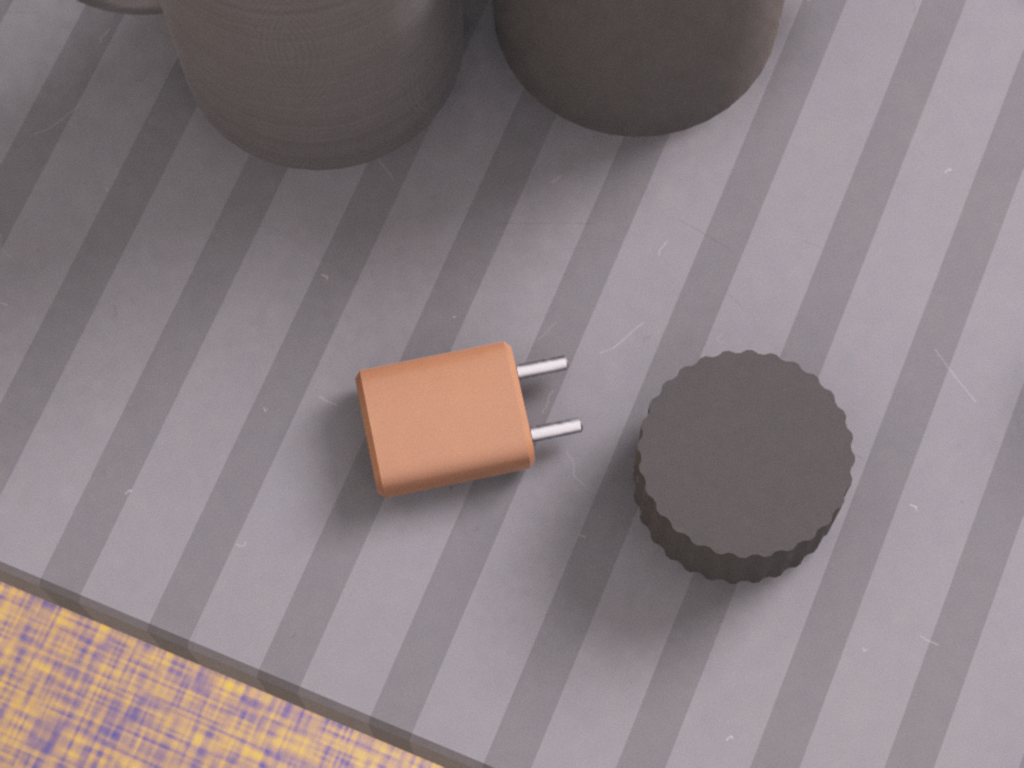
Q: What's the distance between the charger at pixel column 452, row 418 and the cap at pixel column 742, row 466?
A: Looks like 0.082m.
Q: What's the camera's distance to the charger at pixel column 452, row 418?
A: About 0.608m from the camera.
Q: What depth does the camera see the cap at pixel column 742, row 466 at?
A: 0.587m or so.
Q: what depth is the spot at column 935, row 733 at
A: I'd estimate 0.595m.
